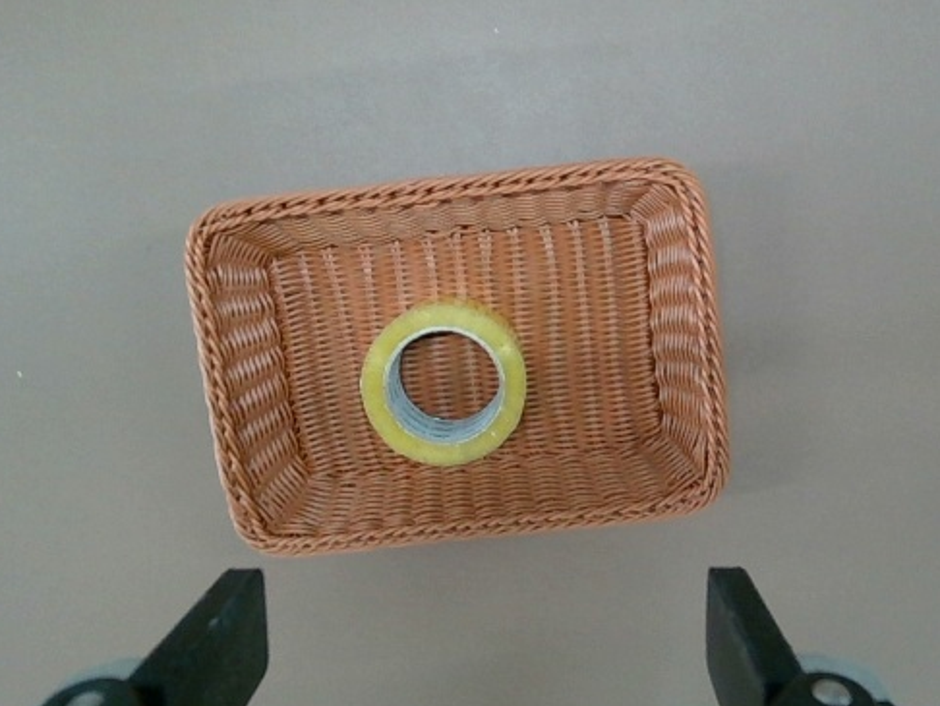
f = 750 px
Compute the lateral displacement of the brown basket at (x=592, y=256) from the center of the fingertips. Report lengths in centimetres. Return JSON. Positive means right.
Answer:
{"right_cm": 5.1}
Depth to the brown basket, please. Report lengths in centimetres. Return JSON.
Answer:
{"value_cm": 54.6}
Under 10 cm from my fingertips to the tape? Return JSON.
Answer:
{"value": false}
